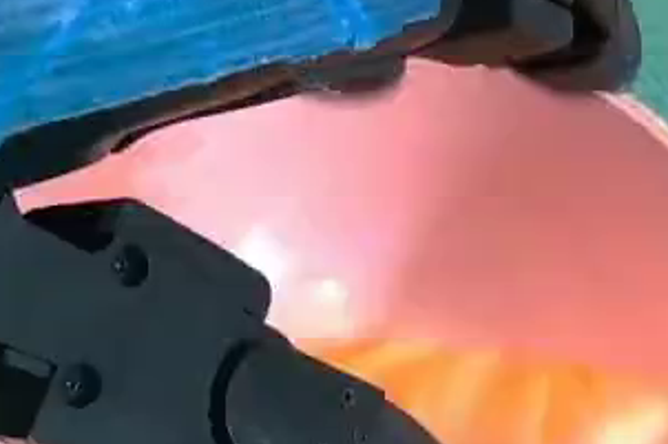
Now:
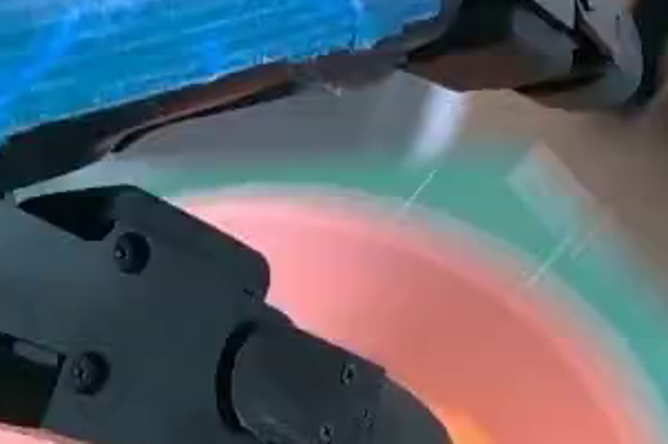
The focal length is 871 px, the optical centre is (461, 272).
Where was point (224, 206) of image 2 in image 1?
hidden
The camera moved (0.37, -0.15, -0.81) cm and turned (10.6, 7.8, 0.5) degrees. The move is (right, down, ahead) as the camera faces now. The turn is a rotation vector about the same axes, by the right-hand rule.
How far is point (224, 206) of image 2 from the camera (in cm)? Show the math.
Same point in image 1: hidden, so can't triangulate
Depth by eye ~ 25.9 cm
